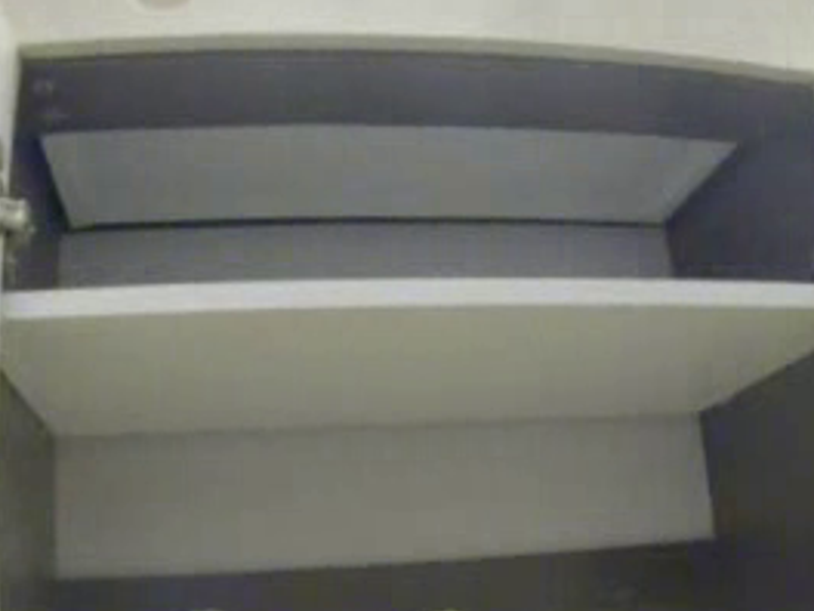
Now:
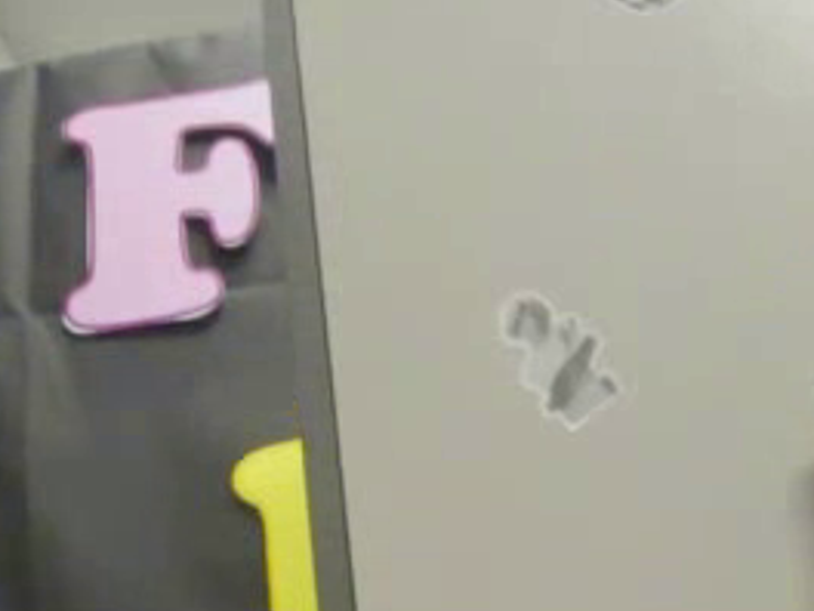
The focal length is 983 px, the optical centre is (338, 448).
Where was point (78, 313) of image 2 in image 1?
out of view
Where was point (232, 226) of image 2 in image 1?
out of view
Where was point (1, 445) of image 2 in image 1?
out of view
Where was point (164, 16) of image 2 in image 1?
out of view
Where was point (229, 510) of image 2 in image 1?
out of view
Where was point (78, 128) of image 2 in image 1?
out of view
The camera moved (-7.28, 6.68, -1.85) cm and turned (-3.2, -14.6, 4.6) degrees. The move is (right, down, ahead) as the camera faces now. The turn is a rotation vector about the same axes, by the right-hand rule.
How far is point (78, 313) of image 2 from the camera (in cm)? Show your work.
In image 1: out of view, so can't triangulate
Depth by eye: about 111.2 cm
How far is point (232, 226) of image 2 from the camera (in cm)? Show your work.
In image 1: out of view, so can't triangulate
Depth by eye: about 112.5 cm
